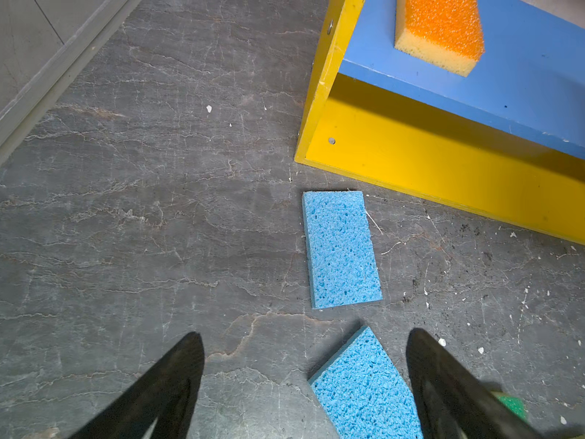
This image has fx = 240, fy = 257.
Suppose a robot drags the orange sponge a little to the left. Relative to the image, is that toward the centre or away from the centre? Format: JSON

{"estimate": "toward the centre"}

Sorting by position in the frame with the highest in the image listed first, which of the orange sponge or the scourer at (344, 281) comes first? Format: JSON

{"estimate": "the orange sponge"}

Which word, left or right, makes 'the scourer is not to the ___ of the gripper' true from the camera's view? Format: JSON

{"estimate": "left"}

Rotate this image 180 degrees: would the scourer then appear higher than the orange sponge? Format: JSON

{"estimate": "yes"}

Which way, left or right in the camera's view, would the scourer move if kicked on the side turned away from the orange sponge? Format: JSON

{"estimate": "right"}

